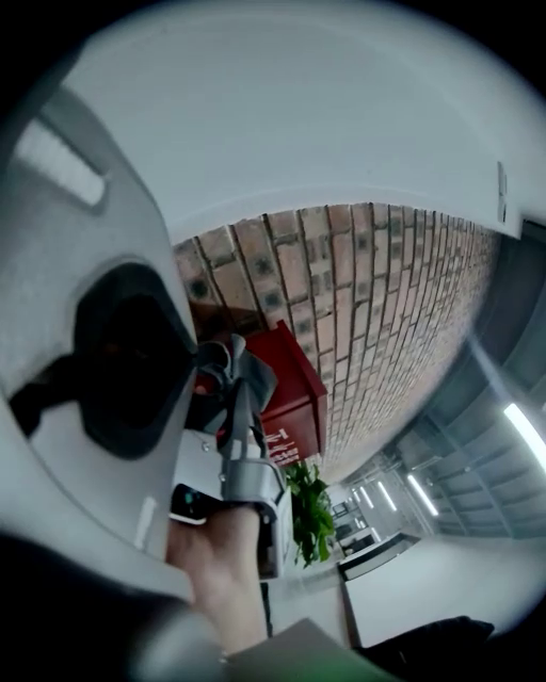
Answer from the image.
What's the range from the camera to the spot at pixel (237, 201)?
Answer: 19.7 cm
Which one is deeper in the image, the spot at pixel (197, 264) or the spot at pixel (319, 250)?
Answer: The spot at pixel (319, 250)
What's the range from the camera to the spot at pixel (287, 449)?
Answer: 29.6 cm
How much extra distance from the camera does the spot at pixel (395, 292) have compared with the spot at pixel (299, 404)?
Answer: 19.6 cm
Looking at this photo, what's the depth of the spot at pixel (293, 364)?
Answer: 24.8 cm
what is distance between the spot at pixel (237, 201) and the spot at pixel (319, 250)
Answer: 17.8 cm
